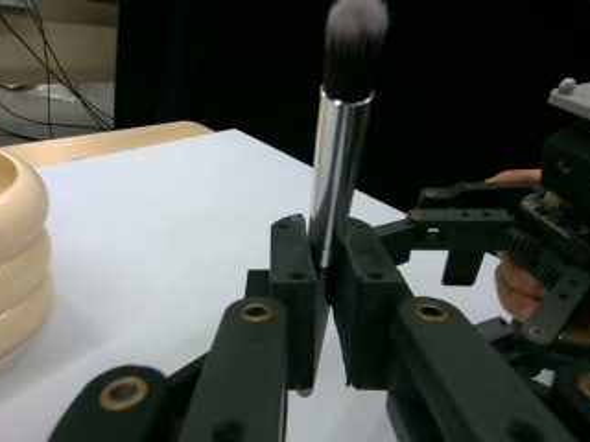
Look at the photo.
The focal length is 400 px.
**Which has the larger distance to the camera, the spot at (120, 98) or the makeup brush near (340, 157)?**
spot at (120, 98)

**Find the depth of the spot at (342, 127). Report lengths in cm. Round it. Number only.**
7

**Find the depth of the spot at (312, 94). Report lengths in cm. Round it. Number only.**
109

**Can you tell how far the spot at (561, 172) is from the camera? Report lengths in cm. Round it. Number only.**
18

